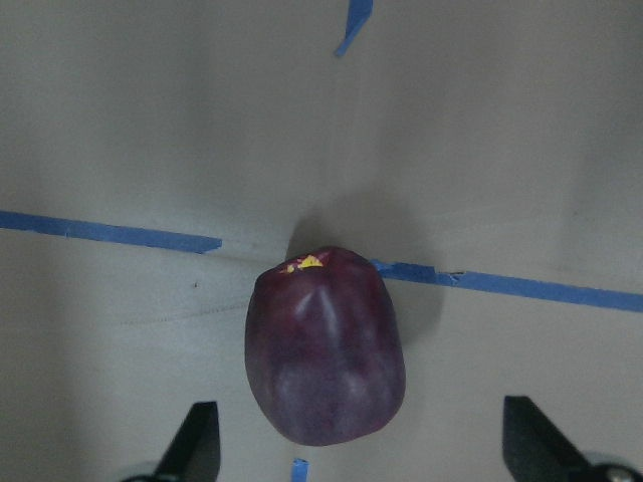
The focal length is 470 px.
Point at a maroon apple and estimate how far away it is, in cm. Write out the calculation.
Pixel: (325, 362)
Edge pixels: (303, 255), (339, 442)
Size in pixels = √((339 − 303)² + (442 − 255)²) = 190 px
Actual size ≈ 8.2 cm
Distance from the camera = focal length × actual size ÷ size in pixels = 470 × 8.2 ÷ 190 = 20.3 cm
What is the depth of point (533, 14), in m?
0.193
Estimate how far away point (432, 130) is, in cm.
21.3
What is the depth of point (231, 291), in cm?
25.1
